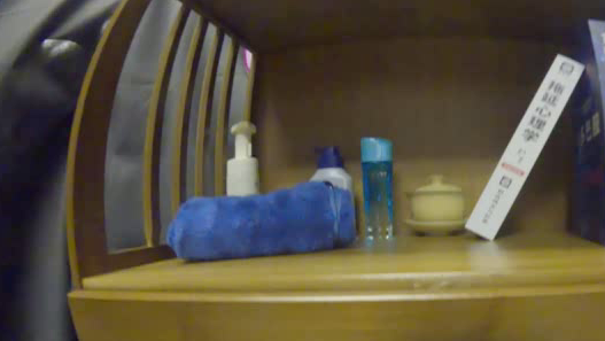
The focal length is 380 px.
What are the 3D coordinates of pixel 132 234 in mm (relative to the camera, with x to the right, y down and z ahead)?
(-319, 101, 636)

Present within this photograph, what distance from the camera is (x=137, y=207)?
0.654 meters

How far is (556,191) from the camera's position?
17.89 inches

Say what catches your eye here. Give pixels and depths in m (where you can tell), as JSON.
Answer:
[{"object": "wooden countertop", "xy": [434, 265]}, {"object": "small lidded pot", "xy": [436, 202], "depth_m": 0.414}, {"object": "blue bottle", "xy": [377, 187], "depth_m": 0.471}, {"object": "leaning white book", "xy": [524, 147], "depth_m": 0.333}, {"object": "rolled blue towel", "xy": [262, 222], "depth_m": 0.325}, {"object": "pump bottle", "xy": [242, 160], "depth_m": 0.516}]

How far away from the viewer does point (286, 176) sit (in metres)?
0.594

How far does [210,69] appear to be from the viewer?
1.609 ft

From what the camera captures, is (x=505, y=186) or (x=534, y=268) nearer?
(x=534, y=268)

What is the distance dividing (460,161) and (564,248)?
0.961 ft

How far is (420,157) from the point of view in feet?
1.762

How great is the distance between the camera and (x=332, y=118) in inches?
23.23

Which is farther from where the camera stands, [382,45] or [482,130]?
[382,45]

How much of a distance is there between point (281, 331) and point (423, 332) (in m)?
0.075

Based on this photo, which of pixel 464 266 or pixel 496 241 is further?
pixel 496 241

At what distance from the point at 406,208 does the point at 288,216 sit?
24.4 centimetres

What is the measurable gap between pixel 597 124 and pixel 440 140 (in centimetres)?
26.1

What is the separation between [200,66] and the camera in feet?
1.593

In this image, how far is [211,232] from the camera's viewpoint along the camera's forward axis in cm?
31.8

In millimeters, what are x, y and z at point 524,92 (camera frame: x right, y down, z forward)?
(322, -163, 511)
